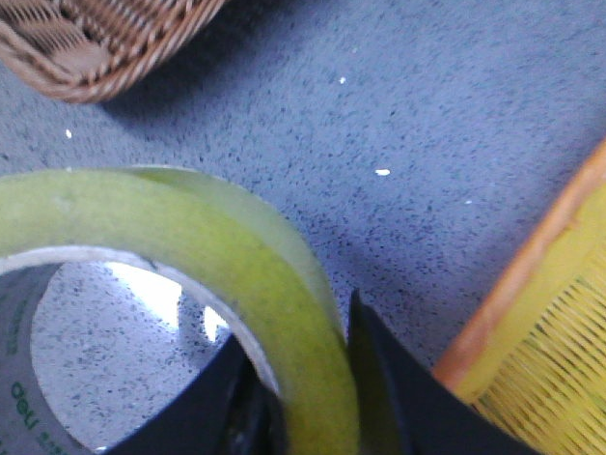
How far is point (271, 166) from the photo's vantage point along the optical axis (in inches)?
10.97

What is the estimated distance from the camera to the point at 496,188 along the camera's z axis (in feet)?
0.923

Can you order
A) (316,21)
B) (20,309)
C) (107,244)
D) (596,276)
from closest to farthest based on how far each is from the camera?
1. (107,244)
2. (20,309)
3. (596,276)
4. (316,21)

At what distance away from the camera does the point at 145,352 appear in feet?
0.868

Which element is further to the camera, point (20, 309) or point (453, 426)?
point (20, 309)

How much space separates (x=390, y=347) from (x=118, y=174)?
6.2 centimetres

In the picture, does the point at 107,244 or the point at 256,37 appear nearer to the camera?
the point at 107,244

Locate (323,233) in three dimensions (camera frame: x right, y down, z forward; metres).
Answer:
(0.012, 0.003, 0.275)

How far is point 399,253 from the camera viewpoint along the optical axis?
0.901ft

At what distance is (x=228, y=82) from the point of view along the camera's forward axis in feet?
0.934

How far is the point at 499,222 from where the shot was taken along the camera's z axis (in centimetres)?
27.9

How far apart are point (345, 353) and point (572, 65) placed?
11.01 inches

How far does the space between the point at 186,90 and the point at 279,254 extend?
219 millimetres

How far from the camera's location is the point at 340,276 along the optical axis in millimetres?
272

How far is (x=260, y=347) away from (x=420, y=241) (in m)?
0.199

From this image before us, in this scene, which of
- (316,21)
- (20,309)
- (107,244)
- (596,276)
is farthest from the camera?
(316,21)

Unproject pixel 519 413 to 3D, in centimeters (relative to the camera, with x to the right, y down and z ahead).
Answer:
(11.3, 9.7, 25.4)

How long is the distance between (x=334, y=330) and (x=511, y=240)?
215 mm

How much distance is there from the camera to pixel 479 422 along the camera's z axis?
0.069 meters

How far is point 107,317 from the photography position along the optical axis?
10.49 inches

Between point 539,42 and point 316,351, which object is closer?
point 316,351

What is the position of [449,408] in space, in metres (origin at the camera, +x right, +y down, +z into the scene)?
(0.022, 0.027, 0.073)

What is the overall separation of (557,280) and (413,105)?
0.410 feet
